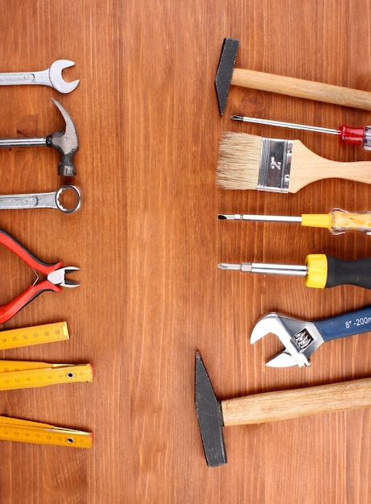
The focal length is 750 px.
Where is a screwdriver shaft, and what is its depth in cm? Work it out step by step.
Location: (286, 125)
Endpoints: (231, 117), (340, 133)
Size in pixels = sqrt((340 - 231)^2 + (133 - 117)^2) = 110 px
Physical size: about 10.4 cm
Depth = focal length * physical size / size in pixels = 750 * 10.4 / 110 = 70.9 cm
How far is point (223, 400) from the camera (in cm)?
72.0
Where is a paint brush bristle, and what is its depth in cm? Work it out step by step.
Location: (238, 161)
Endpoints: (236, 188), (241, 133)
Size in pixels = sqrt((241 - 236)^2 + (188 - 133)^2) = 55 px
Physical size: about 5.2 cm
Depth = focal length * physical size / size in pixels = 750 * 5.2 / 55 = 70.9 cm
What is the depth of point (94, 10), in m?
0.725
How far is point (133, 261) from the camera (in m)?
0.726
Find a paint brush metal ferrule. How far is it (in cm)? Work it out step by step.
Location: (274, 165)
Endpoints: (273, 191), (277, 139)
Size in pixels = sqrt((277 - 273)^2 + (191 - 139)^2) = 52 px
Physical size: about 4.8 cm
Depth = focal length * physical size / size in pixels = 750 * 4.8 / 52 = 69.2 cm
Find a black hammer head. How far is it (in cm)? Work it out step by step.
Location: (208, 416)
Endpoints: (197, 352), (217, 464)
Size in pixels = sqrt((217 - 197)^2 + (464 - 352)^2) = 114 px
Physical size: about 10.9 cm
Depth = focal length * physical size / size in pixels = 750 * 10.9 / 114 = 71.7 cm
